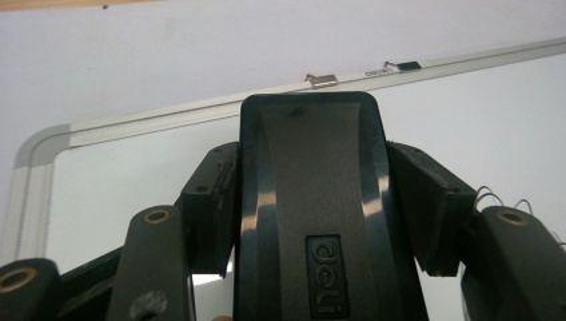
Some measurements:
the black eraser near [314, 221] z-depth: 7.5 cm
